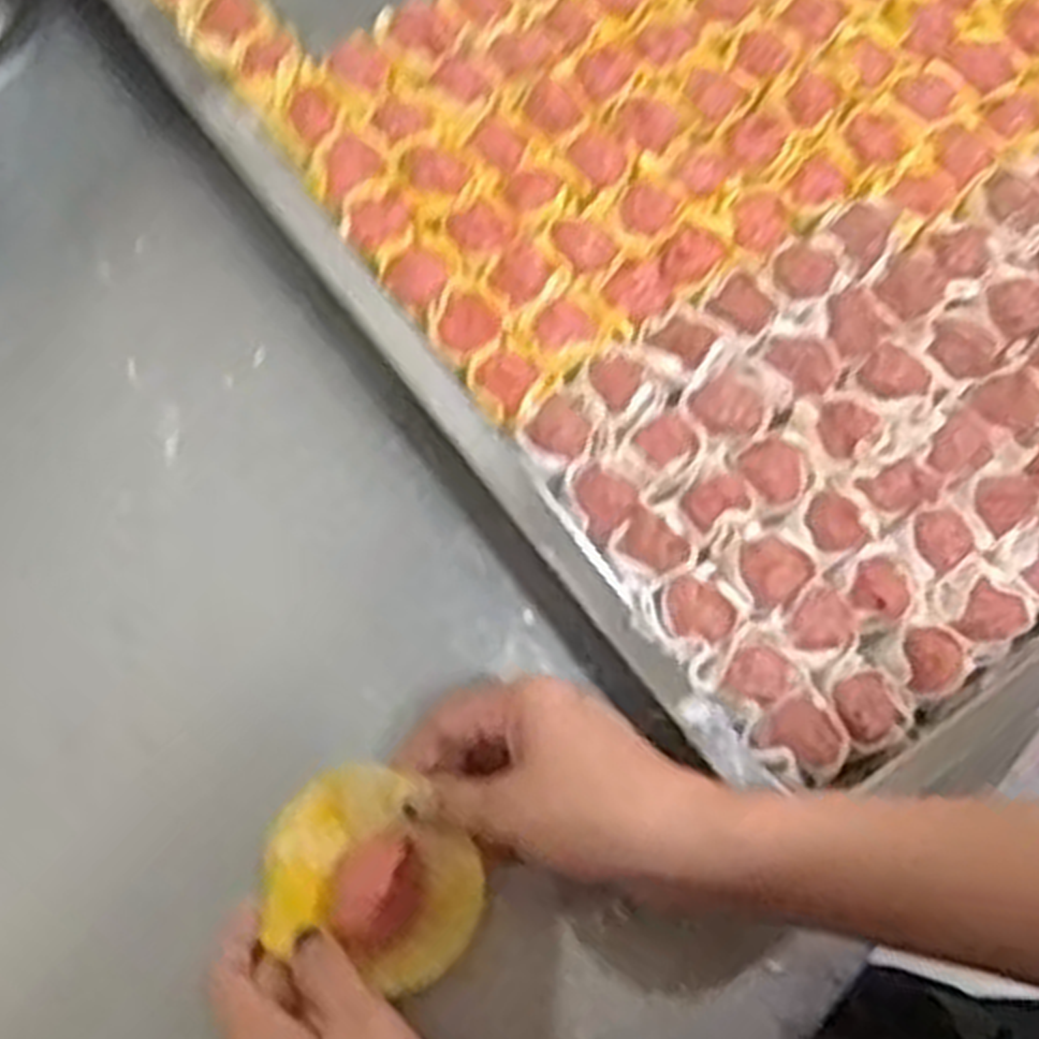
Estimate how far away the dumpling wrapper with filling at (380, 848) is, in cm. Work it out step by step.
Edges: (387, 767), (387, 998)
Actual span ≈ 8.4 cm
Apparent span = 998 - 767 = 231 px
Focal length ≈ 1390 px
Distance from the camera = focal length * actual span / apparent span = 1390 * 8.4 / 231 = 50.5 cm
